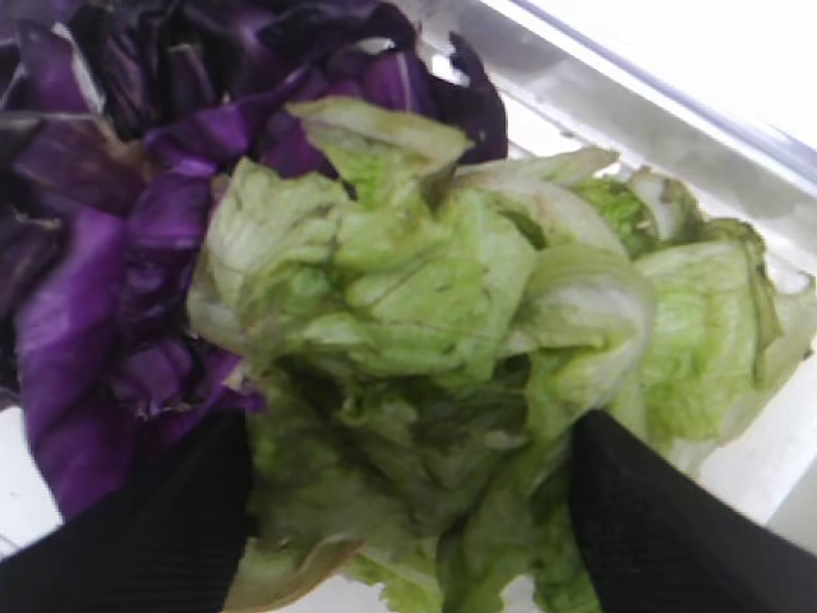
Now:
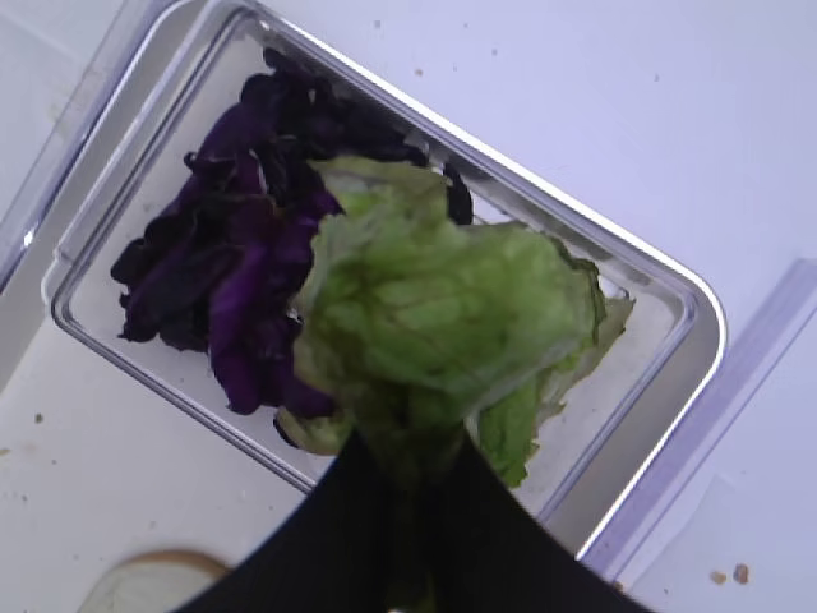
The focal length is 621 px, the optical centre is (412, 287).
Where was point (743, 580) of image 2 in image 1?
out of view
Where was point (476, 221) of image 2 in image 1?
[514, 152]
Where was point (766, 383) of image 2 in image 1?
out of view
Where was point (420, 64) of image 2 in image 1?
out of view
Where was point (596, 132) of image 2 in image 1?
out of view
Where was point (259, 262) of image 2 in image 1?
[105, 250]
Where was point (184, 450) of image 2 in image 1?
hidden
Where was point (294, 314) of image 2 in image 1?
[197, 336]
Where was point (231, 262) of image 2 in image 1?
[47, 253]
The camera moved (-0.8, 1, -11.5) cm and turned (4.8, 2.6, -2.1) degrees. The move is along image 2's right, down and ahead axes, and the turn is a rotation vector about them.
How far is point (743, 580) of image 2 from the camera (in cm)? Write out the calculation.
In image 1: out of view, so can't triangulate
Estimated depth ≈ 26.6 cm
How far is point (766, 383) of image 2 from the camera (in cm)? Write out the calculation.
In image 1: out of view, so can't triangulate
Estimated depth ≈ 25.9 cm
